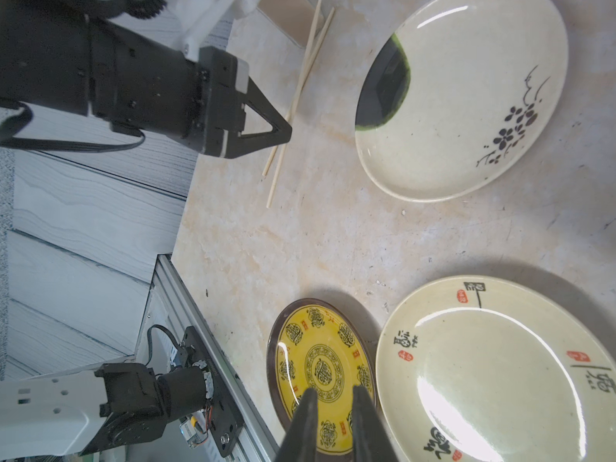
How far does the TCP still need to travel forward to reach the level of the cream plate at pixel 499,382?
Roughly 0.061m ahead of the tips.

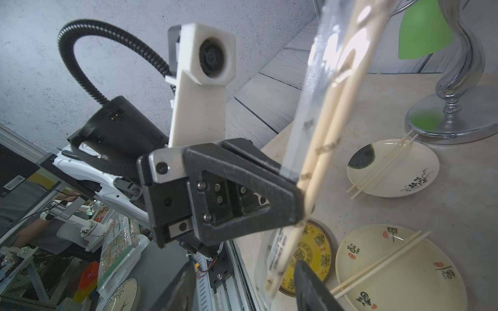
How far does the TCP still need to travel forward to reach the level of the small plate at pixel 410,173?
Roughly 0.243m ahead of the tips.

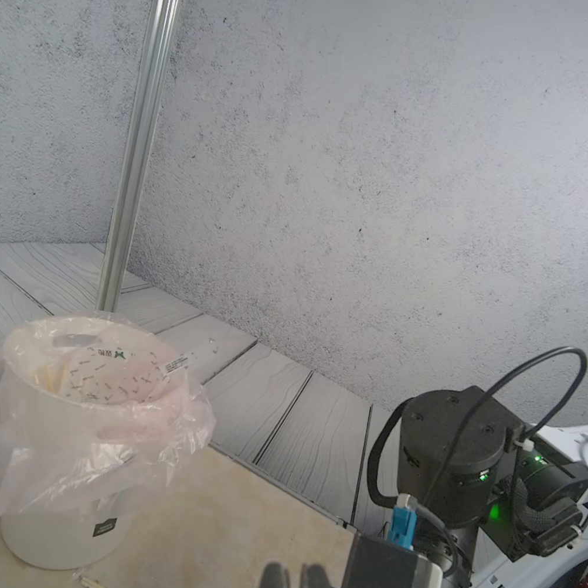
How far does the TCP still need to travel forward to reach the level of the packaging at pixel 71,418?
Roughly 0.246m ahead of the tips.

